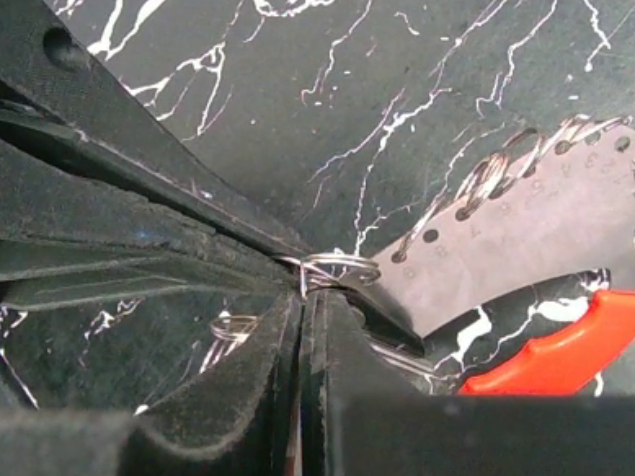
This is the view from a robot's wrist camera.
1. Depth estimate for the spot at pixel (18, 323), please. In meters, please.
About 0.304 meters
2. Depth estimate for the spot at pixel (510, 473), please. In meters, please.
About 0.032 meters
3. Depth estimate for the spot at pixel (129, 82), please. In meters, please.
About 0.296 meters
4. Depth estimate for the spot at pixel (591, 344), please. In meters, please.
About 0.192 meters
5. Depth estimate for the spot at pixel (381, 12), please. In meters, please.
About 0.250 meters
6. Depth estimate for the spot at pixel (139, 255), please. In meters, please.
About 0.145 meters
